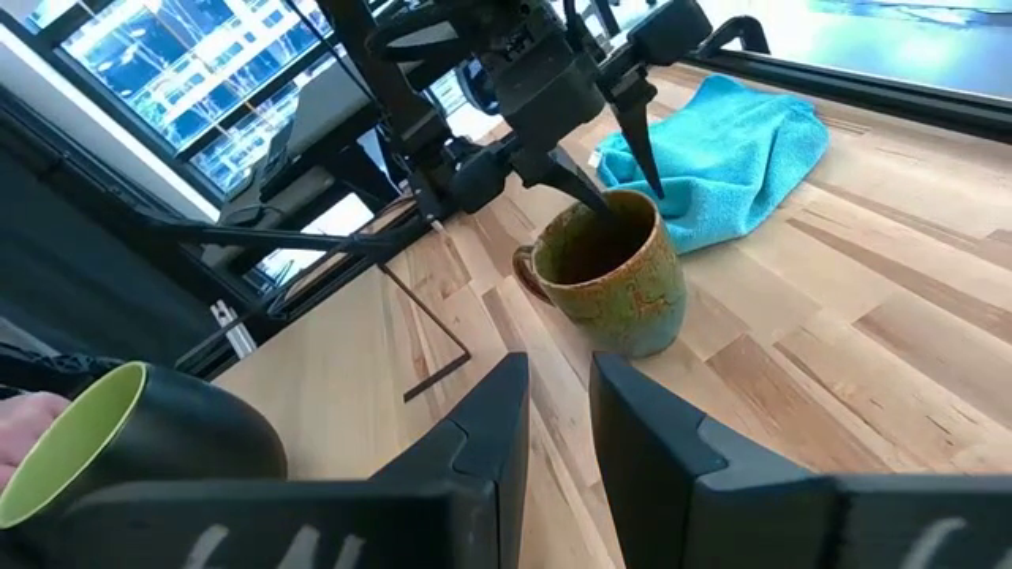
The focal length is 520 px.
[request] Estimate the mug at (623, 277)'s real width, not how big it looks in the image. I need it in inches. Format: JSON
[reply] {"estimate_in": 3.6}
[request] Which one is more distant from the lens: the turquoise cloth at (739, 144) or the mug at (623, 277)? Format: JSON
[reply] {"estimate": "turquoise cloth"}
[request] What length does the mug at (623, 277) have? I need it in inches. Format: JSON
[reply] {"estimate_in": 5.2}
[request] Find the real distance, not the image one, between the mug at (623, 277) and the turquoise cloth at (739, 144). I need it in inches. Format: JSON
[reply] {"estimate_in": 9.6}
